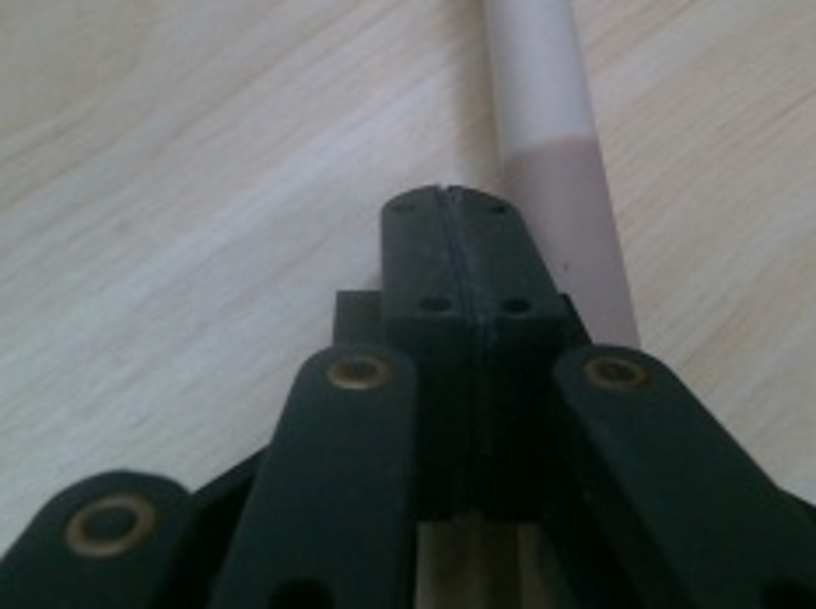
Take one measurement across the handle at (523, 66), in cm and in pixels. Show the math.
Actual size ~ 1.3 cm
Endpoints: (492, 73), (578, 56)
Size in pixels = sqrt((578 - 492)**2 + (73 - 56)**2) = 88 px
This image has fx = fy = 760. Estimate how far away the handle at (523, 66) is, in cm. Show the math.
Distance = focal length * actual size / size in pixels = 760 * 1.3 / 88 = 11.2 cm
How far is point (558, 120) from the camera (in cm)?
10.1
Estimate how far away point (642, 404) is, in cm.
6.7
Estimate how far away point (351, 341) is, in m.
0.084
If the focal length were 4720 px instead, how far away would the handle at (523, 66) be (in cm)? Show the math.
Distance = focal length * actual size / size in pixels = 4720 * 1.3 / 88 = 69.7 cm
